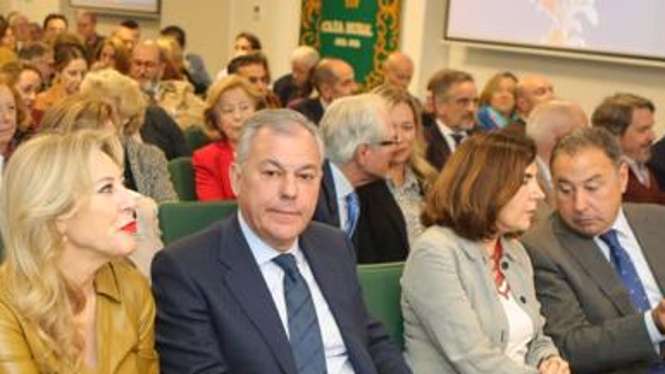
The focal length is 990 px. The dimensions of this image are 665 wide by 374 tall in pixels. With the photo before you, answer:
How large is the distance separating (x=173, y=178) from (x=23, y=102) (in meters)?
0.85

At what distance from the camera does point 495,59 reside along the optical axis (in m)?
9.12

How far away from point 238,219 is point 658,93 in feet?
20.0

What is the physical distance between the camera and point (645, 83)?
26.0ft

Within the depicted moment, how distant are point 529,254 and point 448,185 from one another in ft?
1.34

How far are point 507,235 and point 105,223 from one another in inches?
53.7

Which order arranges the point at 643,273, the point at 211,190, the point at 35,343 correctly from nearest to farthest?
1. the point at 35,343
2. the point at 643,273
3. the point at 211,190

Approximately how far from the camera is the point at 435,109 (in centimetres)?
557

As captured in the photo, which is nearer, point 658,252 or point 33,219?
point 33,219

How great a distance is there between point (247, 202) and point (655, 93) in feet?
20.0

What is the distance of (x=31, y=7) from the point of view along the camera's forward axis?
52.5 ft

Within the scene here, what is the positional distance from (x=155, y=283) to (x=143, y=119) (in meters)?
2.51

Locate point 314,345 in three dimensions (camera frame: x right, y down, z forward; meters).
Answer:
(-0.04, 0.38, 2.39)

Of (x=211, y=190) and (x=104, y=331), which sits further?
(x=211, y=190)

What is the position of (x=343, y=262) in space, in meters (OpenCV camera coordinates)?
(0.03, 0.20, 2.58)

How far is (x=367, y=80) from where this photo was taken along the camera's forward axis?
32.9 feet

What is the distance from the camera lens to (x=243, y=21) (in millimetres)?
11426

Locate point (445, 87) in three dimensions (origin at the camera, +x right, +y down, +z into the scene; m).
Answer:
(0.61, -0.54, 5.46)

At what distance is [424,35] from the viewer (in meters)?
9.49

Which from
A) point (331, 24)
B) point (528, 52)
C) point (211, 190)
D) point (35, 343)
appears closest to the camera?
point (35, 343)

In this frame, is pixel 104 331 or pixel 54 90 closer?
pixel 104 331

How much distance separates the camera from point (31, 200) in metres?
2.00

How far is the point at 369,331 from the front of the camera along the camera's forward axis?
2.60 metres
